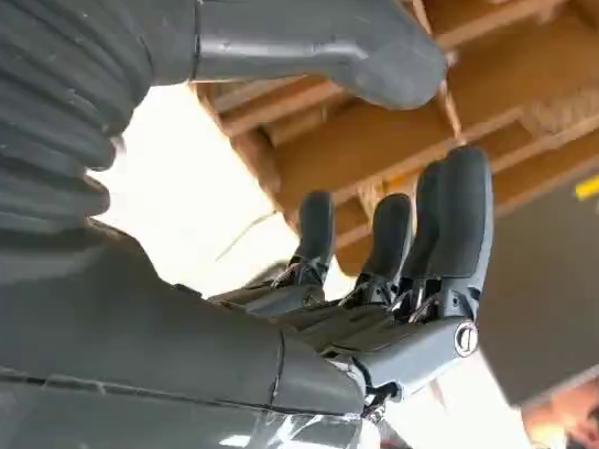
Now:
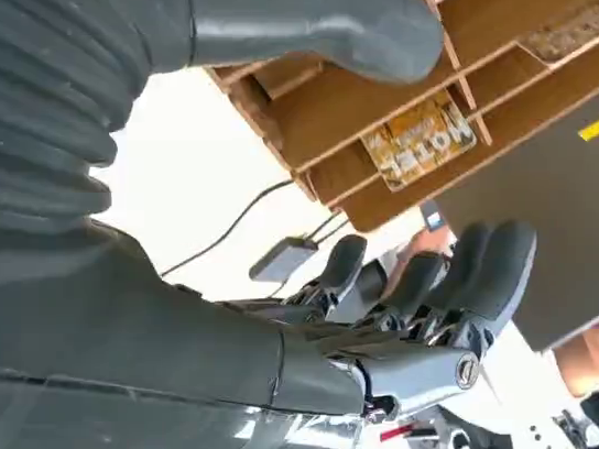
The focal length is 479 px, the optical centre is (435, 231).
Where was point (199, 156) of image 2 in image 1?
[200, 181]
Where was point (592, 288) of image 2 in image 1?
[576, 348]
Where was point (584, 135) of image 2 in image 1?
[580, 193]
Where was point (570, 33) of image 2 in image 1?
[571, 110]
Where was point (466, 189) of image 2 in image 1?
hidden
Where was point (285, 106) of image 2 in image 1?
[286, 150]
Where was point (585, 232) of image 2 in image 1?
[573, 290]
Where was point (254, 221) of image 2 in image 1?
[249, 244]
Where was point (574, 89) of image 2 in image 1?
[571, 157]
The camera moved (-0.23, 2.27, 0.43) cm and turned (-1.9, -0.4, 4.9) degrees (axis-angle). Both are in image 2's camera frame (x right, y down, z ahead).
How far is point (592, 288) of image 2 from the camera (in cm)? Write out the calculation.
Match in image 1: (576, 348)
Lens distortion: small
With the camera's turn undone = (576, 348) rotated by (1.9, 0.4, -4.9) degrees = (587, 319)
Parallax in y = 319 - 288 = 31 px
Pixels from centre = 319 - 231 = 88 px
Depth = (focal length * move down - pixels from centre * move ahead) / parallax = (479 * 2.27 - 88 * 0.43) / 31 = (1087.33 - 37.84) / 31 = 1049.49 / 31 = 33.9 cm
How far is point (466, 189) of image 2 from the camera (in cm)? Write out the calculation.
Match in image 1: hidden, so can't triangulate
Depth by eye: about 41.4 cm
